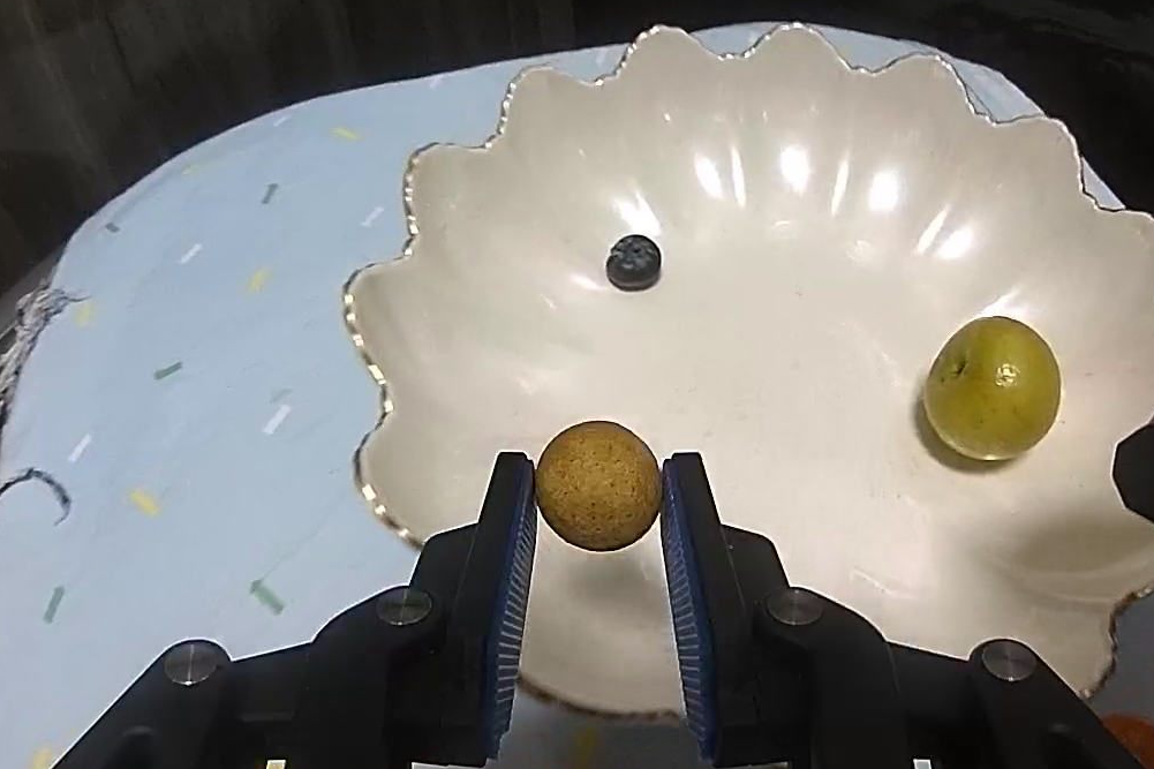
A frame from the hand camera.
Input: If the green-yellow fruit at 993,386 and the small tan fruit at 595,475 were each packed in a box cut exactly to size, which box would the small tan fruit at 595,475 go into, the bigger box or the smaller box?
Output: The smaller box.
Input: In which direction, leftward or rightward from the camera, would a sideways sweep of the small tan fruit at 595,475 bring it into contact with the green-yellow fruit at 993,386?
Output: Rightward.
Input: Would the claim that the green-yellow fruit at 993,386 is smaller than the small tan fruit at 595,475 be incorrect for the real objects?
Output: Yes.
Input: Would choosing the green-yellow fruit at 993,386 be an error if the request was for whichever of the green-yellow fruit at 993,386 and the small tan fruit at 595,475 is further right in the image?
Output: No.
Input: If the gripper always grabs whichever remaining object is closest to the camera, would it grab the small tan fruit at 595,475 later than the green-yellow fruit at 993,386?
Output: No.
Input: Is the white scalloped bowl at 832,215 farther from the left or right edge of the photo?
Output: Left.
